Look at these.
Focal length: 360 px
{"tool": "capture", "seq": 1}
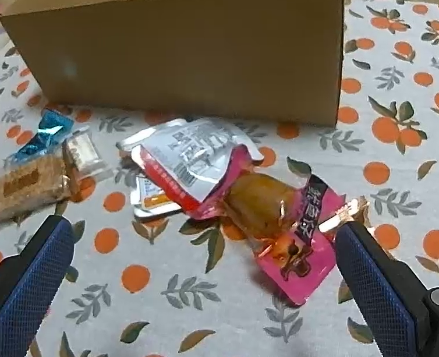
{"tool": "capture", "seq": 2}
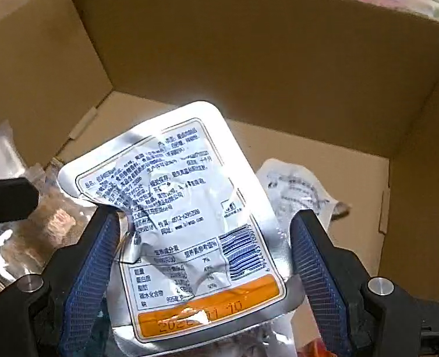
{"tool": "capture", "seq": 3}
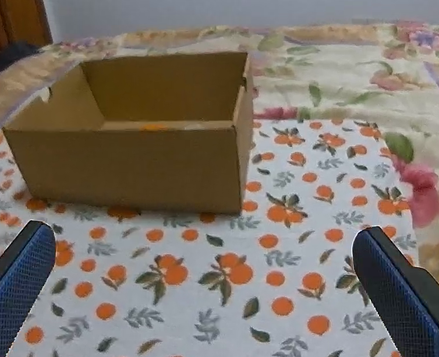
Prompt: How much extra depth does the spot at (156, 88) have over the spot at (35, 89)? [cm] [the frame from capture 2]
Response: Approximately 5.8 cm.

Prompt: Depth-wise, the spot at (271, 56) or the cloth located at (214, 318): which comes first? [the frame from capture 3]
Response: The cloth located at (214, 318).

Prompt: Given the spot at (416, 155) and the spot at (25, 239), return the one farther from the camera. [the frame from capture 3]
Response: The spot at (416, 155).

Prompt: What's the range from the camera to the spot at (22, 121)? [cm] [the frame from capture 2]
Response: Approximately 24.7 cm.

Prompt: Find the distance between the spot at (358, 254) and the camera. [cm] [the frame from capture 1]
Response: Approximately 10.3 cm.

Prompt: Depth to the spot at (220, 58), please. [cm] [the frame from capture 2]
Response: Approximately 25.7 cm.

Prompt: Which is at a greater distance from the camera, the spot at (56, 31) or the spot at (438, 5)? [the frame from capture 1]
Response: The spot at (438, 5).

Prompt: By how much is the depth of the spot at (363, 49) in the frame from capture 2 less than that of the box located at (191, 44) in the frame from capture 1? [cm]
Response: 4.1 cm.

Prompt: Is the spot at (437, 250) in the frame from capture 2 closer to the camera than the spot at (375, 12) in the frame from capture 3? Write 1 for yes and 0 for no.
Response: 1

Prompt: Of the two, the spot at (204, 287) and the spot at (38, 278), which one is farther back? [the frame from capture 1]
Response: The spot at (204, 287).

